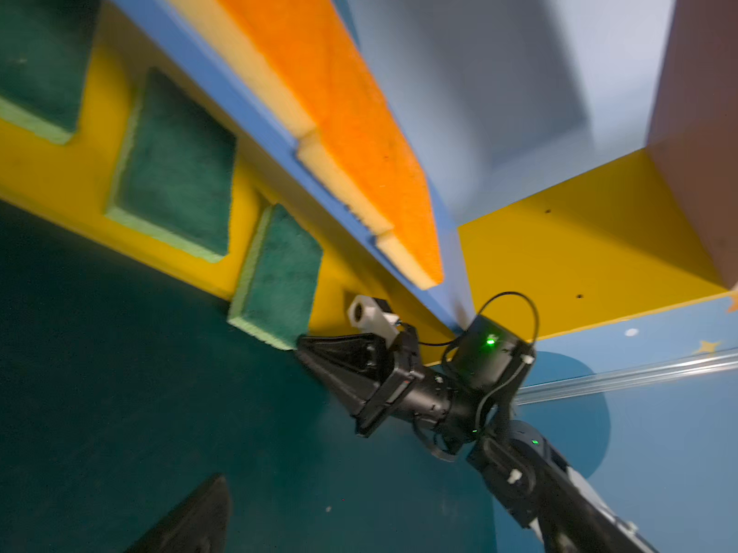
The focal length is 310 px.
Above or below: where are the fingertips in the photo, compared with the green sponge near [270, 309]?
In the photo, the fingertips are below the green sponge near [270, 309].

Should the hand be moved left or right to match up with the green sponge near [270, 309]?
The green sponge near [270, 309]? left.

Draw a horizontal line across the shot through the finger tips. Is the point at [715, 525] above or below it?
In the shot, the point at [715, 525] is below the finger tips.

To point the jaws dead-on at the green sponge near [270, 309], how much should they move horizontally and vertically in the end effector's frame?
Shift 9.0 centimeters to the left and 3.0 centimeters down.

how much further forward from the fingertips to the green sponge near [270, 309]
About 16.8 centimeters, forward only.

